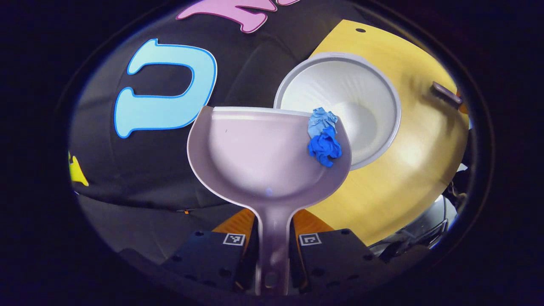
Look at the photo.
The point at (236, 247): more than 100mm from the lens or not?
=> Nope
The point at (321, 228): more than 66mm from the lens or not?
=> Yep
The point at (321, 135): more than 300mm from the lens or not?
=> Nope
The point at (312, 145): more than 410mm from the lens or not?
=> Nope
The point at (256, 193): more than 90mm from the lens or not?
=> Yep
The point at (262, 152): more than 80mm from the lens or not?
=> Yep
